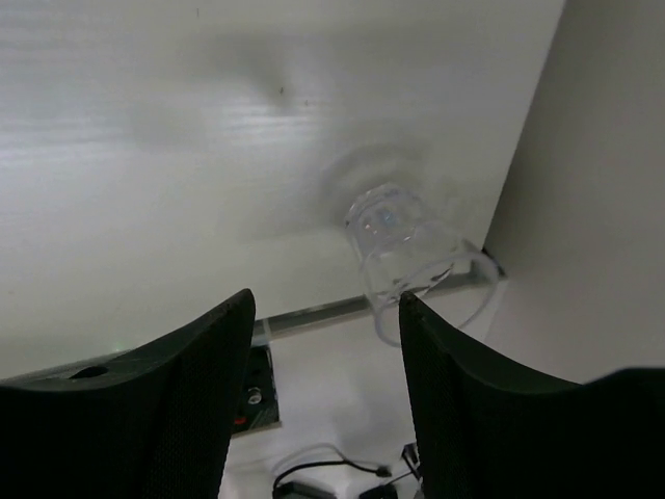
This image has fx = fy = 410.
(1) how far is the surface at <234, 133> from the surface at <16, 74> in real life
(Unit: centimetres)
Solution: about 7.8 cm
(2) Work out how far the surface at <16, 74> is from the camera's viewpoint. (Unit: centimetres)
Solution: about 14.1 cm
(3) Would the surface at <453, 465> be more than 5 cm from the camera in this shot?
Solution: yes
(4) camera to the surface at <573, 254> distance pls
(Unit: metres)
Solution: about 0.255 m
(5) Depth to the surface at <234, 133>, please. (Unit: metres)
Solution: about 0.180 m
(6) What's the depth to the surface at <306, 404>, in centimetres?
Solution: about 35.0 cm
